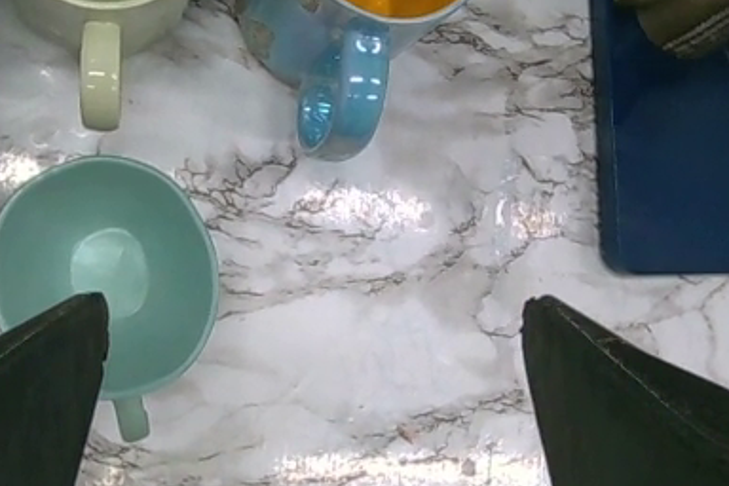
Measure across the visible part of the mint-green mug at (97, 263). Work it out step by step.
Actual size ≈ 9.5 cm
Edges: (16, 191), (198, 354)
Size in the image = √((198 - 16)² + (354 - 191)²) = 244 px
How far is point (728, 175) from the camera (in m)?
0.45
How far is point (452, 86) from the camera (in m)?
0.40
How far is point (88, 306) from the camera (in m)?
0.14
